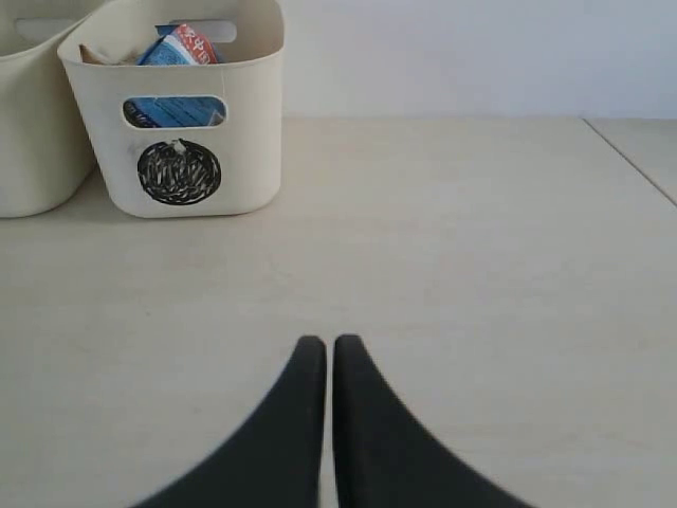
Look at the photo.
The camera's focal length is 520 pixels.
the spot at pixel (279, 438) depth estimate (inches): 3
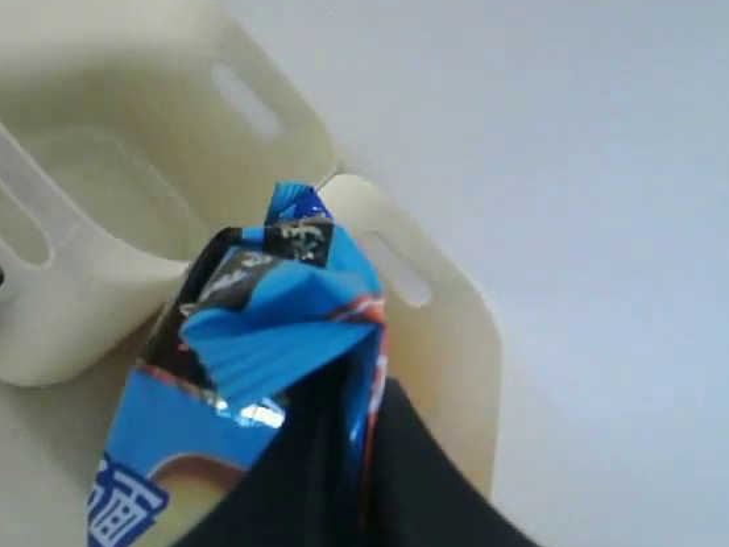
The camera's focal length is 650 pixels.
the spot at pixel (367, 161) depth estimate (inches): 19
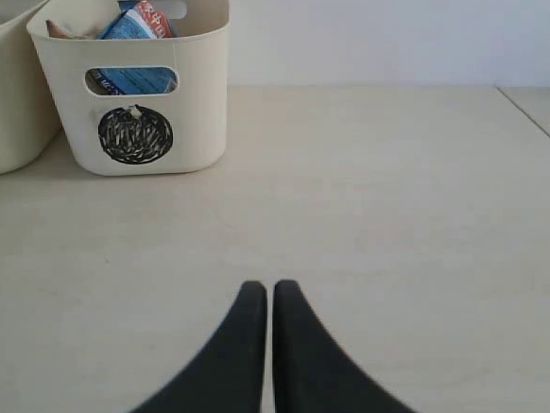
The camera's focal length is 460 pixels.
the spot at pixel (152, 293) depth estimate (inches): 14
